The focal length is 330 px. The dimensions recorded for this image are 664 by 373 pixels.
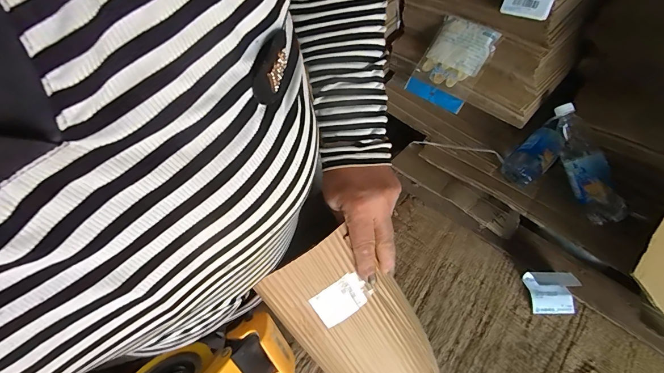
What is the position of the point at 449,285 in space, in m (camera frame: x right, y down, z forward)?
(0.223, 0.189, 0.626)

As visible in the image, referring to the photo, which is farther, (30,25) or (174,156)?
(174,156)

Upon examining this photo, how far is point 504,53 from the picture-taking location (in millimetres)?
663

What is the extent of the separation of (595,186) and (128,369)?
4.989 feet

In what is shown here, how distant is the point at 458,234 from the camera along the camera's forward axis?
677 mm

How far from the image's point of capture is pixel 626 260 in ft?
1.958

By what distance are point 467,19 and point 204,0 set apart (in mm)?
691

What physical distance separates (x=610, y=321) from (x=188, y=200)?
2.521ft

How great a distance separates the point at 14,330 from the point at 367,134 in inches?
11.33

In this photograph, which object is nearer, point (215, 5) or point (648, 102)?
point (215, 5)

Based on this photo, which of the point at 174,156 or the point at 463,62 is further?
the point at 463,62

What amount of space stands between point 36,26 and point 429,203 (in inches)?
26.91

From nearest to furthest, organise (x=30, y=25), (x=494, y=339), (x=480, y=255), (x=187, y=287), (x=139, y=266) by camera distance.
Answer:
(x=30, y=25), (x=139, y=266), (x=187, y=287), (x=494, y=339), (x=480, y=255)

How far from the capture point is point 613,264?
60.4cm

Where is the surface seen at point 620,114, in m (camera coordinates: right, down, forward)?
(0.543, -0.136, 0.621)

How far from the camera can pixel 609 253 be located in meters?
0.609

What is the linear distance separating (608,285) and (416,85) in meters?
0.554

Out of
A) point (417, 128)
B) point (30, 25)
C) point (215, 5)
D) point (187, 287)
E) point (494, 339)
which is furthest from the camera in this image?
point (417, 128)

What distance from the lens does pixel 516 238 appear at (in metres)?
0.679

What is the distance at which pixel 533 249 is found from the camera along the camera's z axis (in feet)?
2.195

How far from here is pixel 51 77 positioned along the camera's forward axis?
0.112 metres

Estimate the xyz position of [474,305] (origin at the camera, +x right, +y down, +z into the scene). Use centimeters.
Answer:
(26.3, 22.1, 60.9)

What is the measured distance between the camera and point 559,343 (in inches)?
22.98
